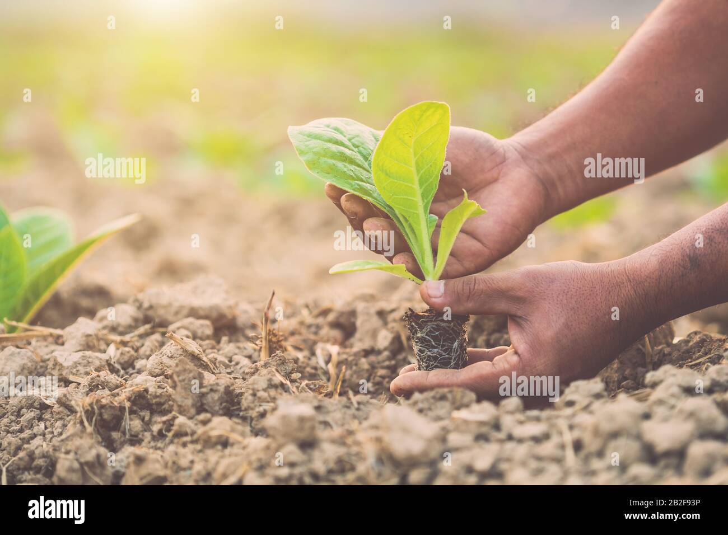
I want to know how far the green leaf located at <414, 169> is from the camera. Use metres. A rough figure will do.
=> ~0.66 m
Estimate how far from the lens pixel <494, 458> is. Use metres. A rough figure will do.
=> ~0.58 m
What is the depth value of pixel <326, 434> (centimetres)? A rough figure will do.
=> ~61 cm
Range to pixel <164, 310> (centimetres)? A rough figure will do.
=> ~81 cm
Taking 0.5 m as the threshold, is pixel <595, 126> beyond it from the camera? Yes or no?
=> Yes
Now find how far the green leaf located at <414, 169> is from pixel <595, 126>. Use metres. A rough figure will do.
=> ~0.21 m
